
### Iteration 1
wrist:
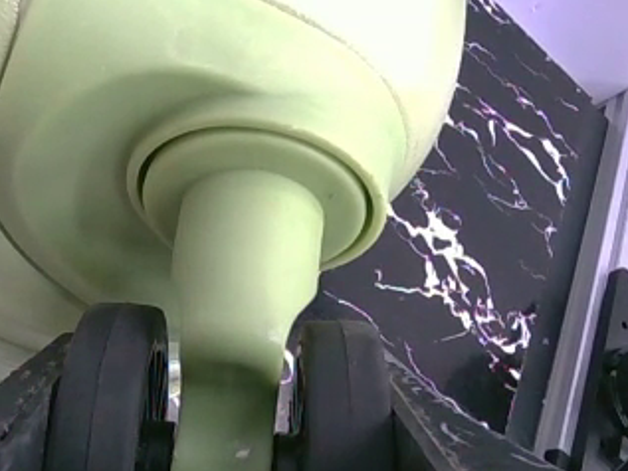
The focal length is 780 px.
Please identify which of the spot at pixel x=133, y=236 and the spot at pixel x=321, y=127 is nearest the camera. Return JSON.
{"estimate": "spot at pixel x=321, y=127"}
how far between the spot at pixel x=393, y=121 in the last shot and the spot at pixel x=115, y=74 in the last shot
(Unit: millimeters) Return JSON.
{"estimate_mm": 46}
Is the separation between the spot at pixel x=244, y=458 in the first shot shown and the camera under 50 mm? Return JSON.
{"estimate": false}

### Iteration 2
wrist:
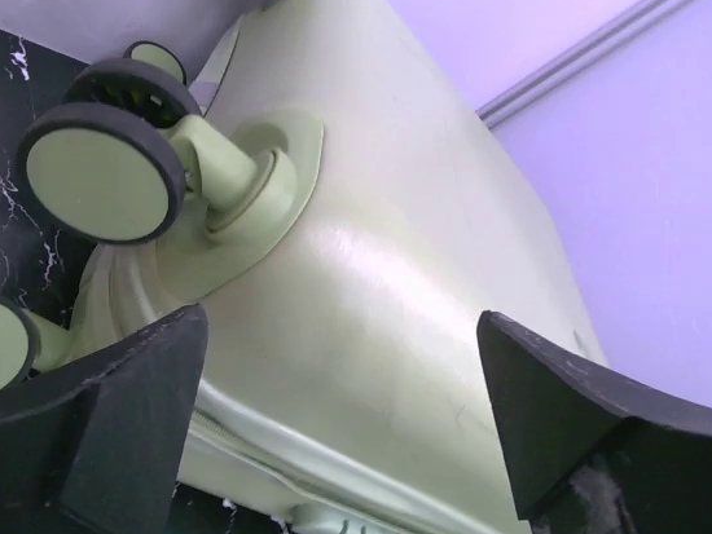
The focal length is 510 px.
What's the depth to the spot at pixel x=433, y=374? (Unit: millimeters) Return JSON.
{"estimate_mm": 226}

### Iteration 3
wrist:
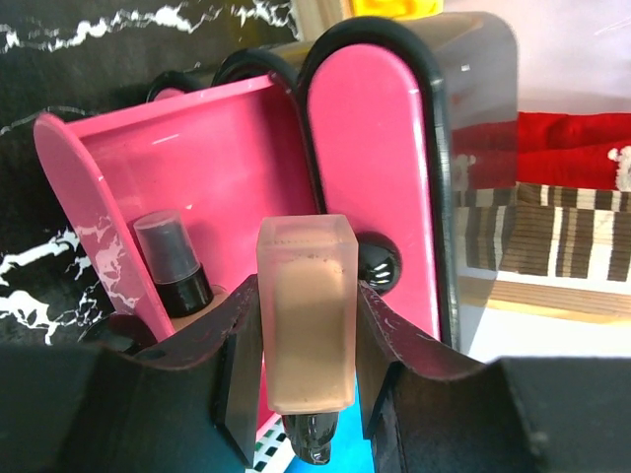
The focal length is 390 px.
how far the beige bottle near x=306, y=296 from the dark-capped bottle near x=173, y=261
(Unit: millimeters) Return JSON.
{"estimate_mm": 67}
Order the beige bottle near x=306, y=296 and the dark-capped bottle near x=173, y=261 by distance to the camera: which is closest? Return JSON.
{"estimate": "beige bottle"}
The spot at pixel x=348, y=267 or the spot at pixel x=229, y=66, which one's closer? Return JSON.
{"estimate": "spot at pixel x=348, y=267"}
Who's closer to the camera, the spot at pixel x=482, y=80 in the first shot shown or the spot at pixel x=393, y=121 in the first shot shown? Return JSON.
{"estimate": "spot at pixel x=393, y=121 in the first shot shown"}
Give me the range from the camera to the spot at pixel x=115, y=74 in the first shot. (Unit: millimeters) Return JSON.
{"estimate_mm": 116}

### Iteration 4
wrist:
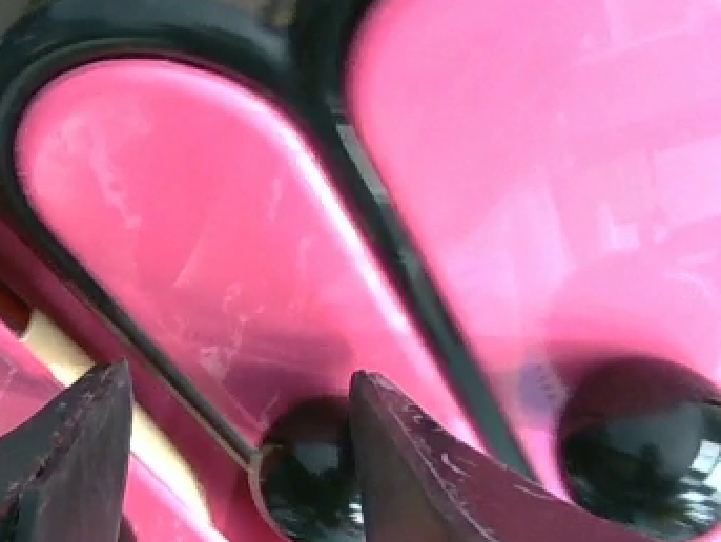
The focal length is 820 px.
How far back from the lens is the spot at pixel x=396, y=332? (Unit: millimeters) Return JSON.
{"estimate_mm": 141}
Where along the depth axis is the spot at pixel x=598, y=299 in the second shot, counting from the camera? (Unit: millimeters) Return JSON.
{"estimate_mm": 670}
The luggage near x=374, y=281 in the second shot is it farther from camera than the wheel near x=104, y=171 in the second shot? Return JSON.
{"estimate": true}
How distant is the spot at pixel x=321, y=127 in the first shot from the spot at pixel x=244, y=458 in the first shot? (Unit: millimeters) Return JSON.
{"estimate_mm": 51}
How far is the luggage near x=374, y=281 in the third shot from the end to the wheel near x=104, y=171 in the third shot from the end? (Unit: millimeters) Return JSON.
{"estimate_mm": 109}
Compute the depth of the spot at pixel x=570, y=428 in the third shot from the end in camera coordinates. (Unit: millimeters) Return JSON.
{"estimate_mm": 91}
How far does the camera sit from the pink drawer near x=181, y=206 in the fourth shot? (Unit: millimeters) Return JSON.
{"estimate_mm": 126}
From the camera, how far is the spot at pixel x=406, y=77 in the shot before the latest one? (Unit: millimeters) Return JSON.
{"estimate_mm": 141}
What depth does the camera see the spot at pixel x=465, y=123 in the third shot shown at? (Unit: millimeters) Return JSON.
{"estimate_mm": 170}
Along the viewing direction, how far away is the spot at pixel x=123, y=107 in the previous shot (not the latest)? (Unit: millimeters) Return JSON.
{"estimate_mm": 227}
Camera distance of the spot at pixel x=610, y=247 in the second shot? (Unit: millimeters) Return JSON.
{"estimate_mm": 665}
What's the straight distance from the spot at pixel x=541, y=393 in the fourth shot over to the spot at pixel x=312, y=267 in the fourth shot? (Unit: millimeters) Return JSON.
{"estimate_mm": 48}
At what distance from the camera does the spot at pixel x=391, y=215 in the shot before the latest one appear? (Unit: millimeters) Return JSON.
{"estimate_mm": 170}
